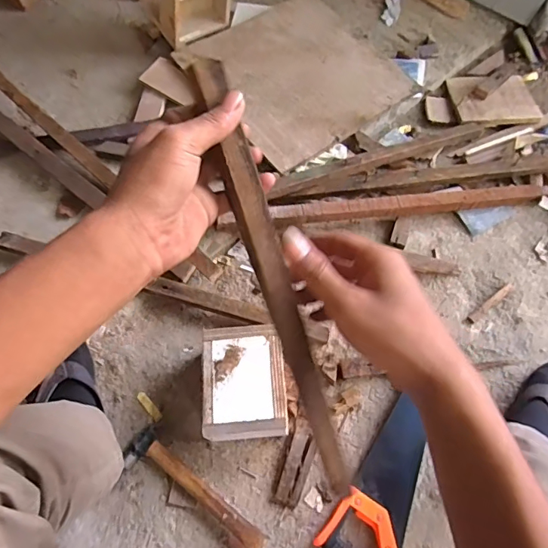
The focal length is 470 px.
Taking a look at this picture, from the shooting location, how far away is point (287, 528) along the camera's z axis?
0.71 m

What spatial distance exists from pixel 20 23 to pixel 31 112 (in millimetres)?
336

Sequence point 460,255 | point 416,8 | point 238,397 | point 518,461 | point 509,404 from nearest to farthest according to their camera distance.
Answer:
point 518,461 < point 238,397 < point 509,404 < point 460,255 < point 416,8

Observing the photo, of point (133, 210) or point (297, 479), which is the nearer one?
point (133, 210)

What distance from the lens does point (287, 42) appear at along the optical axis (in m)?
1.01

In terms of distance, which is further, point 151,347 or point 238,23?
point 238,23

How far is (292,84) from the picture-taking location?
950mm

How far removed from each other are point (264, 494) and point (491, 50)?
1064 mm

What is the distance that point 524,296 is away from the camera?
862 millimetres

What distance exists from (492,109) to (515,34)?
25.5cm

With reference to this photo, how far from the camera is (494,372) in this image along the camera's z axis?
31.50 inches

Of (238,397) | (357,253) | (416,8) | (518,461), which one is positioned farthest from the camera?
(416,8)

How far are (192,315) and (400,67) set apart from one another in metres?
0.69

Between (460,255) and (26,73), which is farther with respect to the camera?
(26,73)

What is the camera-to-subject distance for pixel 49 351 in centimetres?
26.5

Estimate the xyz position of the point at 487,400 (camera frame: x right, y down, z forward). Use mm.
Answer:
(120, 71, 263)

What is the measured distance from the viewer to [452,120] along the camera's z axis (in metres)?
1.00

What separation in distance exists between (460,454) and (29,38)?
1221mm

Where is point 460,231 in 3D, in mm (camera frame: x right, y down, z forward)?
(368, -84, 919)

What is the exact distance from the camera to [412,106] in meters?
1.02

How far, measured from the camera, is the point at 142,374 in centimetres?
79.6

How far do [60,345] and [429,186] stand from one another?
2.614 feet

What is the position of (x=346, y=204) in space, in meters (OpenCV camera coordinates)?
(0.134, -0.128, 0.866)
